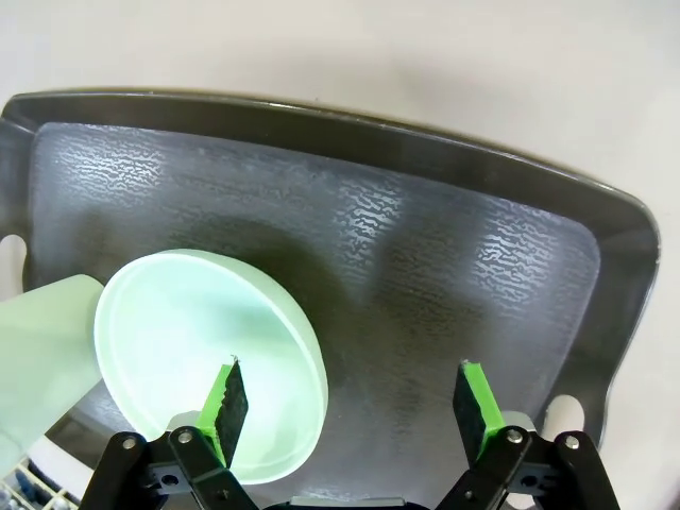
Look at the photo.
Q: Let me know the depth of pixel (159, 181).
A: 7.3 in
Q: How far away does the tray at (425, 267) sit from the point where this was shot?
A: 6.8 in
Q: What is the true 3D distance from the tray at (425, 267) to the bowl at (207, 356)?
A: 4.4 in
